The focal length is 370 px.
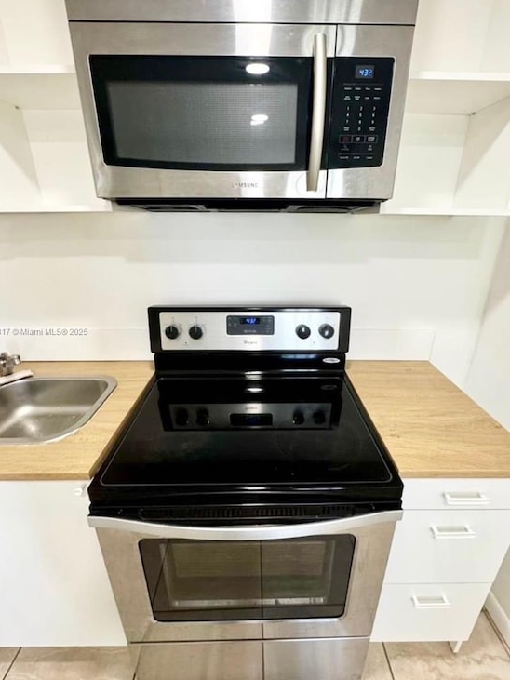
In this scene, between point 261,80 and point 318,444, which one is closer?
point 261,80

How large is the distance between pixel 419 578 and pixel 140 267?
1.34 m

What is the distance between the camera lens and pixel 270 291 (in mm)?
1385

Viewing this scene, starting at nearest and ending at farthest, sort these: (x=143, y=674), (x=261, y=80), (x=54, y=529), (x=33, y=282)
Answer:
(x=261, y=80), (x=54, y=529), (x=143, y=674), (x=33, y=282)

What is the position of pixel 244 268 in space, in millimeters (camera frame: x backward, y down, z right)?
(-1357, -269, -38)

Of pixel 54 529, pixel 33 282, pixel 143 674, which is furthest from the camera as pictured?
pixel 33 282

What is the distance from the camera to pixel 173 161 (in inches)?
34.4

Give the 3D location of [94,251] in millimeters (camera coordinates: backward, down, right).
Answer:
(-1337, -324, -583)

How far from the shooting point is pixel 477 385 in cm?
144

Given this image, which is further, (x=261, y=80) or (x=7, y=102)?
(x=7, y=102)

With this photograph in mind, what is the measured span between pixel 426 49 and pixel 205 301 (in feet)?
3.53

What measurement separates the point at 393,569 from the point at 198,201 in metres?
1.14

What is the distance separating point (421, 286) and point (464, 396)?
437 millimetres

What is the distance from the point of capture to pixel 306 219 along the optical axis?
129 centimetres

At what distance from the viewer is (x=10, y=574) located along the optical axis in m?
1.03

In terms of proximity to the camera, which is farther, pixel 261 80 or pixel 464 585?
pixel 464 585

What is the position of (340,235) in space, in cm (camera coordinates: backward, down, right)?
(-131, -38, 31)

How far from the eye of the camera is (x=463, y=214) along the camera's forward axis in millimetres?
1005

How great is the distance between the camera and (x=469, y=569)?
1032 mm

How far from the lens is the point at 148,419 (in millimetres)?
1101

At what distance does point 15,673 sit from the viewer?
125 centimetres

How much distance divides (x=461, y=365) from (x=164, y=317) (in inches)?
47.3

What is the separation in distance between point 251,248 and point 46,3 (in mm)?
914
